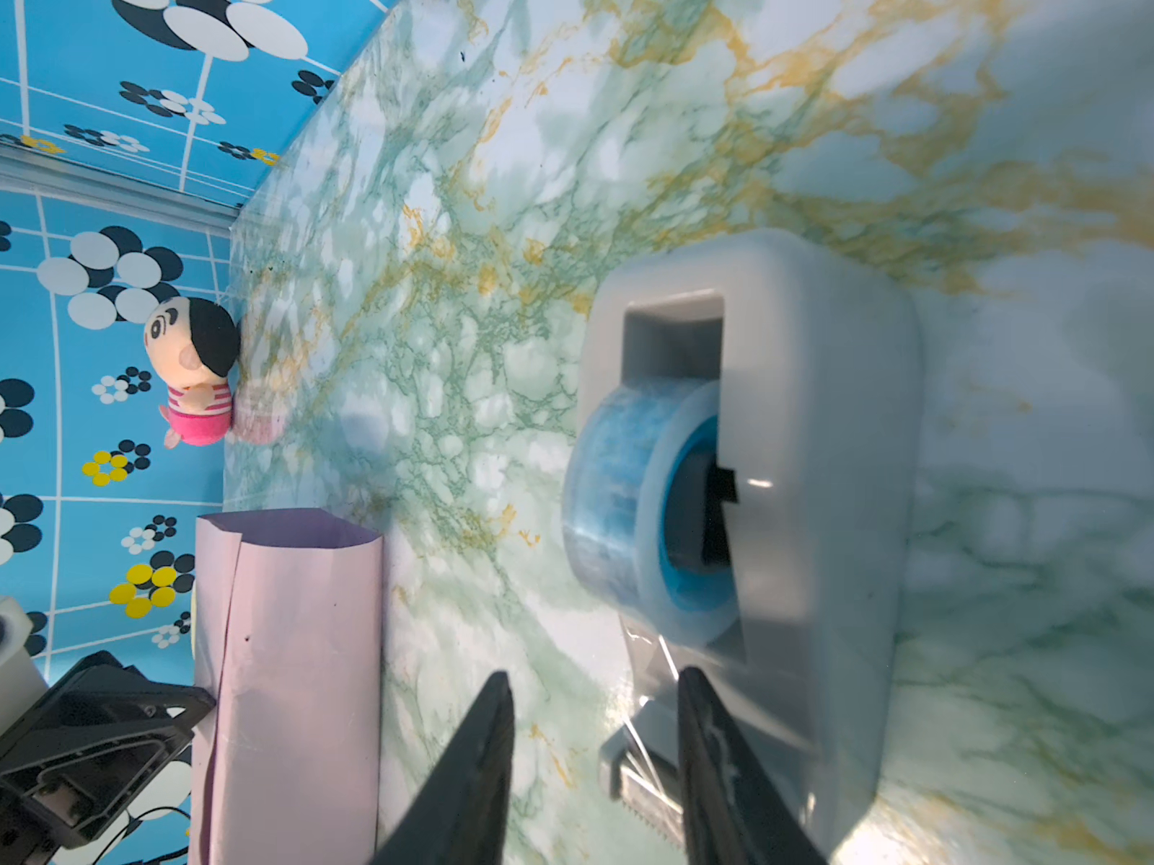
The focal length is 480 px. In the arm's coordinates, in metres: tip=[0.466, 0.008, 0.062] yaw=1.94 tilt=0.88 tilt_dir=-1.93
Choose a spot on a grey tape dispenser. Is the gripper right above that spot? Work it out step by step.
Grey tape dispenser: at (827, 450)
Going straight down, the gripper lands at: (648, 665)
Gap right in the picture ~ 0.042 m
Gap up in the picture ~ 0.046 m
Picture right, in the arm's axes = (cos(yaw), sin(yaw)) = (cos(1.94), sin(1.94)) = (-0.361, 0.933)
Picture up, in the arm's axes = (-sin(yaw), cos(yaw)) = (-0.933, -0.361)
Move = gap right * picture right + gap up * picture up = 0.042 * (-0.361, 0.933) + 0.046 * (-0.933, -0.361) = (-0.058, 0.023) m
Target = tip + move = (0.466, 0.008) + (-0.058, 0.023) = (0.408, 0.031) m
Distance to move = sqrt((-0.058)**2 + 0.023**2) = 0.062 m
Lined up (within 0.02 m)? 0.062 >= 0.02, so no
